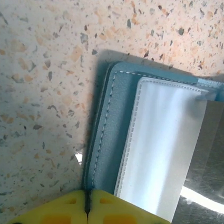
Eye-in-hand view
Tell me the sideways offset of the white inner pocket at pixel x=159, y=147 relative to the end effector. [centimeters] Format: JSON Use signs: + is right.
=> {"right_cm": 3.4}
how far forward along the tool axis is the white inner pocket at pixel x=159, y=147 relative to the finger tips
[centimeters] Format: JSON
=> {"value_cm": 1.5}
